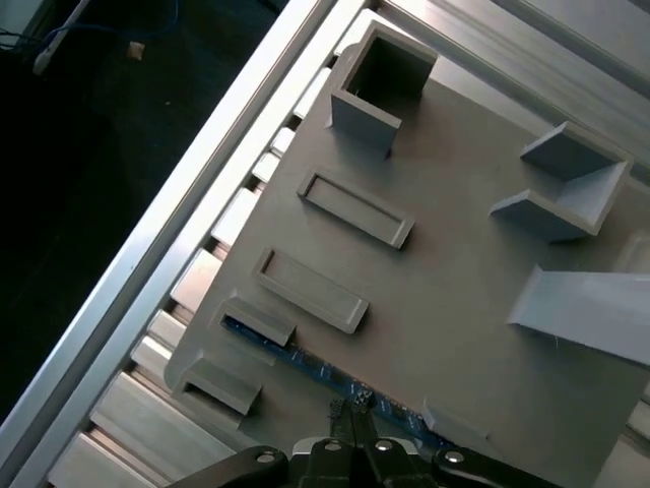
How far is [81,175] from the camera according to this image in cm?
103.3

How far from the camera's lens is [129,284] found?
217 millimetres

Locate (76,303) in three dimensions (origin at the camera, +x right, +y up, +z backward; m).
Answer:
(-0.629, -0.137, -1.016)

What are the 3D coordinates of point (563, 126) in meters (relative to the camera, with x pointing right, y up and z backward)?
(0.101, 0.052, -0.168)

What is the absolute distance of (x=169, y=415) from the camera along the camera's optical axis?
0.697 feet

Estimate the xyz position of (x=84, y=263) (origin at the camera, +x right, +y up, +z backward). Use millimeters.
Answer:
(-609, -37, -1018)

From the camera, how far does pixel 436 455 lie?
10.7cm

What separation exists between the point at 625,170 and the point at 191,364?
218 millimetres

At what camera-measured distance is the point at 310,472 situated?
98 mm

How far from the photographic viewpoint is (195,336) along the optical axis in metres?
0.208

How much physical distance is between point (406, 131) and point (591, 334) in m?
0.124

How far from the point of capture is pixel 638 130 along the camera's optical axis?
210 millimetres

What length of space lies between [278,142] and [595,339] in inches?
6.57

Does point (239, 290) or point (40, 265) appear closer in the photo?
point (239, 290)

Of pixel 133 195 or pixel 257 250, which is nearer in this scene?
pixel 257 250

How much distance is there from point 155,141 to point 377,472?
1.081 meters

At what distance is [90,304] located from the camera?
0.216 m

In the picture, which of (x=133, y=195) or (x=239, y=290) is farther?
(x=133, y=195)

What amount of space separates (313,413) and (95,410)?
118 millimetres

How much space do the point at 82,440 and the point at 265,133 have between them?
19.2 cm

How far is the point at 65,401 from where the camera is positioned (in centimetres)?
21.7
